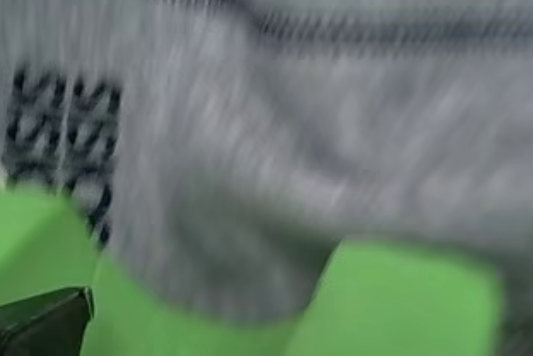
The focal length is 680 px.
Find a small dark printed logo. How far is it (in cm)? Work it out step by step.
Location: (62, 115)
Opposite edges: (6, 150), (113, 158)
Size in the image = sqrt((113 - 6)^2 + (158 - 150)^2) = 107 px
Actual size: about 2.3 cm
Depth = focal length * actual size / size in the image = 680 * 2.3 / 107 = 14.6 cm
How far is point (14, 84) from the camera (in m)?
0.140
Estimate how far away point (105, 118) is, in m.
0.138
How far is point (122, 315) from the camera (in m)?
0.116
